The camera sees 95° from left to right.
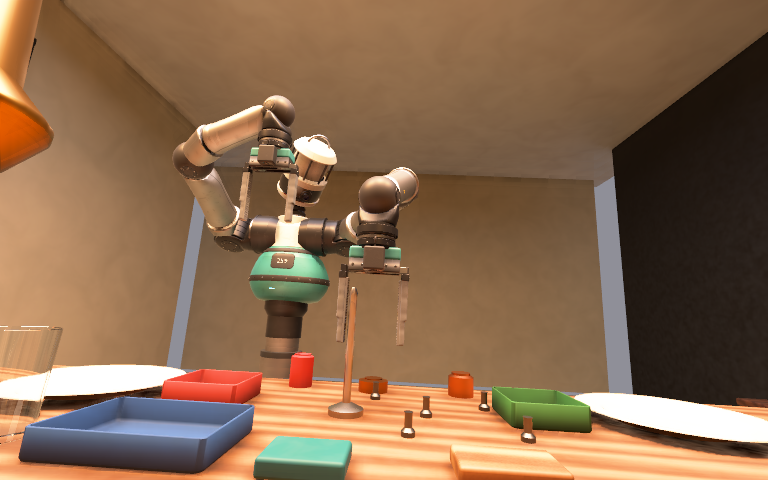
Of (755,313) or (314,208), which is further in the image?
(314,208)

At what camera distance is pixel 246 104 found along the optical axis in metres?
3.895

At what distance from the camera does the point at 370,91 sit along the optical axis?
3552mm

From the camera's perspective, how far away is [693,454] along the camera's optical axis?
423 millimetres

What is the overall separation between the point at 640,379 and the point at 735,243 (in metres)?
1.768

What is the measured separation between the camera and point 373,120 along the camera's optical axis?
13.403ft

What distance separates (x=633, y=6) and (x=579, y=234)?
343.1 cm

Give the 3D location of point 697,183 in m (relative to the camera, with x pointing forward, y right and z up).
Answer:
(3.160, 2.803, 0.505)

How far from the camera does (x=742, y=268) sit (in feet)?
8.907

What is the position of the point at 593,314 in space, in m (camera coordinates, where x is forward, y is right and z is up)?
(5.040, 2.988, -1.063)

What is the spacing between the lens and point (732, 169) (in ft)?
9.293

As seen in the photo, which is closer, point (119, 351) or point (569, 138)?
point (119, 351)

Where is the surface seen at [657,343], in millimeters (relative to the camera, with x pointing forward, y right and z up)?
(3554, 2751, -1041)

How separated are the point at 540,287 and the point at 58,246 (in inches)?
212.50

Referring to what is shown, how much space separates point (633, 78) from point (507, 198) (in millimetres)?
2424

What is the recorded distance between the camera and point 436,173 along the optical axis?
5509 mm

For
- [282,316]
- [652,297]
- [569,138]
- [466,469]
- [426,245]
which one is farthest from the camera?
[426,245]

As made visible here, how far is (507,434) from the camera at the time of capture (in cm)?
46.1

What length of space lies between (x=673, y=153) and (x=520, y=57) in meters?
1.874

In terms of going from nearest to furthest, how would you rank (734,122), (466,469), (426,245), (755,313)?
(466,469), (755,313), (734,122), (426,245)

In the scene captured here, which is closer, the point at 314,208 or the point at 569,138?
the point at 569,138

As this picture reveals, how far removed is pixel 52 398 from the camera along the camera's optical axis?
0.501 m

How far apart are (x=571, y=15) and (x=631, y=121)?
1880 millimetres
